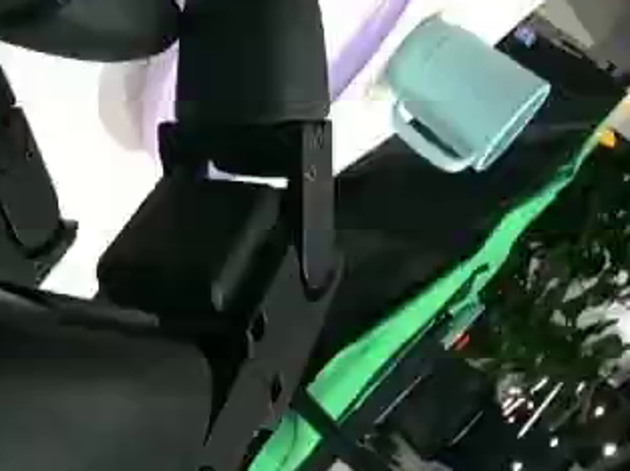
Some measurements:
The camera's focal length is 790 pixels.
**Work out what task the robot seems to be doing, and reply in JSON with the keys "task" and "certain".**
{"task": "possibly reaching for or handling a mug", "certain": false}

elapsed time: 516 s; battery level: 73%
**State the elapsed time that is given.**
The elapsed time is 516 s.

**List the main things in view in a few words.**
Black gripper parts, light teal mug, green strip, dark surface

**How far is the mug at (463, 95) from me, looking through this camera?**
0.56 m

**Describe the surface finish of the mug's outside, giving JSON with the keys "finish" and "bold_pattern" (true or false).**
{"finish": "smooth and plain", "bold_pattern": false}

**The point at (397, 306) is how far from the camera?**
0.99 m

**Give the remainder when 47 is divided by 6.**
The remainder is 5

